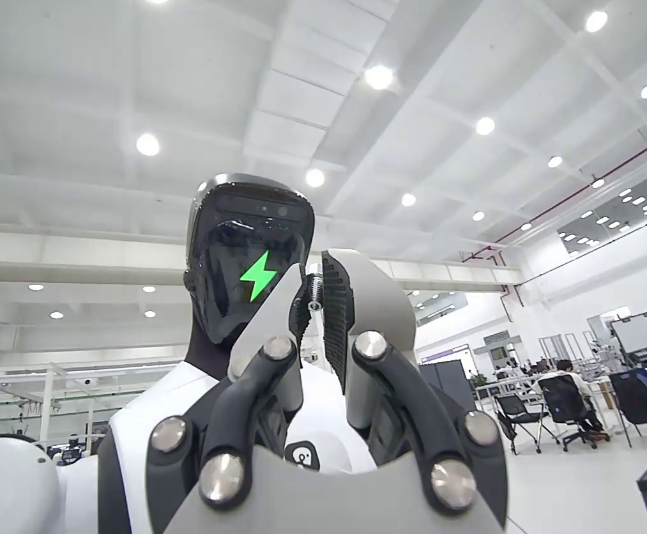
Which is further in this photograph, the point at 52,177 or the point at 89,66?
the point at 52,177

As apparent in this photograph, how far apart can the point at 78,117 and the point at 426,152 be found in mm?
4285

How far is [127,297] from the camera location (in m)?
5.239

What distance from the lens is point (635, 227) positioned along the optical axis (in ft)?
17.255

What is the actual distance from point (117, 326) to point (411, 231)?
5.921 m

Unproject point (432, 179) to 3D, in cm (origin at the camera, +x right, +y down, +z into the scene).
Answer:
(172.7, -142.5, 495.0)

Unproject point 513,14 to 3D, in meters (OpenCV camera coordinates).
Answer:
(1.957, -2.645, 2.943)

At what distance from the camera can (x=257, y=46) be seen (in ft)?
9.942

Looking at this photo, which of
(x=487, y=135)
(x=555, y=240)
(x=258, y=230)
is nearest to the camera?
(x=258, y=230)

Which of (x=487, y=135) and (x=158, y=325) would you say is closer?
(x=487, y=135)

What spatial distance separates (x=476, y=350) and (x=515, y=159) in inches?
145.95

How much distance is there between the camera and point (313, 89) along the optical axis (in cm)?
344.1

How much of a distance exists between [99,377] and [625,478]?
23.185 ft

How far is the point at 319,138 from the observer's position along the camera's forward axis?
3.991 metres

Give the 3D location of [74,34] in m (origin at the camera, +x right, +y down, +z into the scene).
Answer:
(-2.253, -2.084, 2.684)

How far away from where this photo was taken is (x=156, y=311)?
5.860 metres

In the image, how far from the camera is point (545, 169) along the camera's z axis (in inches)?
201.54

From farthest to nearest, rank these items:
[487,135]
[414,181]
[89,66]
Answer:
[414,181], [487,135], [89,66]

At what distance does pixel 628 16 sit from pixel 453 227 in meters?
4.052

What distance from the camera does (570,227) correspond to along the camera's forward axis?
6.441 metres

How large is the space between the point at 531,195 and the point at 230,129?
18.251 feet

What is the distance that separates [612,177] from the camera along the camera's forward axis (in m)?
5.406

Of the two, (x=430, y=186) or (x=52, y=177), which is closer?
(x=52, y=177)
